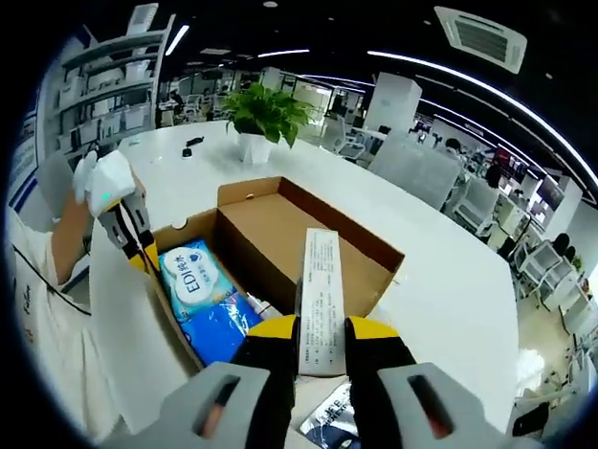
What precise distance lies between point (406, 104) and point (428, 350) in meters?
5.64

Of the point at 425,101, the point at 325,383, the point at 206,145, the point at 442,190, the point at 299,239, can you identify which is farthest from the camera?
the point at 425,101

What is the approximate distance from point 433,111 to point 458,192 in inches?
151.41

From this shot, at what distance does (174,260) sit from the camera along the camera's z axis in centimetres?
26.5

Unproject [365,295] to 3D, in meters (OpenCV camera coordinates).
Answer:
(0.090, 0.097, 0.252)

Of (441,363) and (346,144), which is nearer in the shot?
(441,363)

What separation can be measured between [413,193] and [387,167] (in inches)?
8.05

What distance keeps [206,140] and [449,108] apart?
236.29 inches

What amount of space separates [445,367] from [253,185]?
1.686 ft

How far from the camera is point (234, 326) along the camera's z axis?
21.3cm

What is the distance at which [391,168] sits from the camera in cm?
96.7

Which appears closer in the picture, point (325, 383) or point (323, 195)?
point (325, 383)

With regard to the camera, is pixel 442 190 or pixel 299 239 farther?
pixel 442 190

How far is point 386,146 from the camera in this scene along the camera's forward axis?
98.4cm

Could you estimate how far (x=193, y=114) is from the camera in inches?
163.78

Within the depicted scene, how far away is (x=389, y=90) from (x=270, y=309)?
19.033 feet

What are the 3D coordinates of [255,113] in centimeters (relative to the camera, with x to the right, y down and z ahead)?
(-16.2, -39.8, 63.6)

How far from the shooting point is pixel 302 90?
485.0 centimetres

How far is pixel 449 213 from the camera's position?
2078 mm

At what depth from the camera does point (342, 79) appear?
179.74 inches

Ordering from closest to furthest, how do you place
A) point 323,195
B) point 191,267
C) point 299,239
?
point 191,267, point 299,239, point 323,195

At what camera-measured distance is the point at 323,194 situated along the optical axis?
66.5cm

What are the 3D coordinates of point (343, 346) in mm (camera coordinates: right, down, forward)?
(24, 67, 95)
